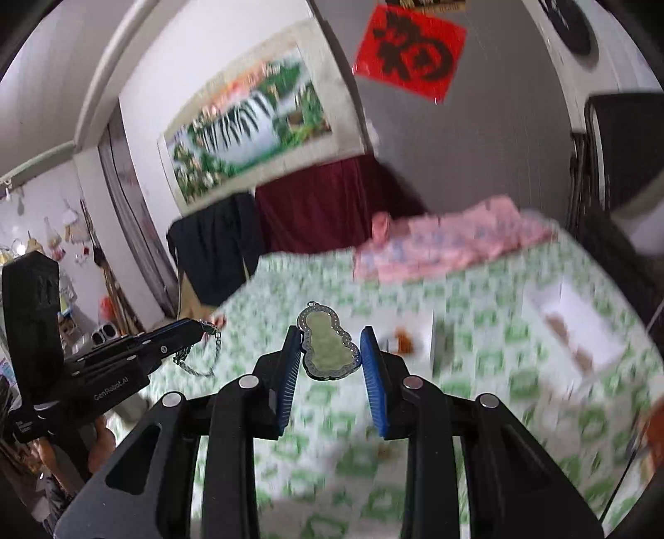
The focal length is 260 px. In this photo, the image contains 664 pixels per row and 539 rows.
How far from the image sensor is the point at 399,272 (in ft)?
1.791

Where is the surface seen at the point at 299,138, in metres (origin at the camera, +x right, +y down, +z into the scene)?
(-0.113, -0.504, 0.865)

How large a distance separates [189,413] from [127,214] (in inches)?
117.48

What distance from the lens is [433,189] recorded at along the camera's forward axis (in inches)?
31.87

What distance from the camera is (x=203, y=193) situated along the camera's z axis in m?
1.215

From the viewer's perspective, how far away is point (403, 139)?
76.4 centimetres

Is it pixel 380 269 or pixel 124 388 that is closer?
pixel 124 388

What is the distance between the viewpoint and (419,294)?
0.481 m

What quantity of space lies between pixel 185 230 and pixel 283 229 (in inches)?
22.66

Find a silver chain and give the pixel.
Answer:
(198,353)

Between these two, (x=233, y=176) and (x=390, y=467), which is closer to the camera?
(x=390, y=467)

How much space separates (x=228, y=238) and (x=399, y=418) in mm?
1125

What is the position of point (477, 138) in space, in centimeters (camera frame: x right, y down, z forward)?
(48.5, -43.9, 65.5)

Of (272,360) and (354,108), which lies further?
(354,108)

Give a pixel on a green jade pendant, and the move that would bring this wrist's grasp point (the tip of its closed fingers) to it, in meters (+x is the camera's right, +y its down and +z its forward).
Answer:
(327, 348), offset (-0.002, 0.002, -0.005)

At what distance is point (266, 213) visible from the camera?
2.884ft

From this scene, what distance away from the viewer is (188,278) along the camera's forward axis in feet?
3.749

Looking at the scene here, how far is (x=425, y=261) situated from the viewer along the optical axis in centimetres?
55.4

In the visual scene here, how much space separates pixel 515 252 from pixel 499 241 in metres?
0.048
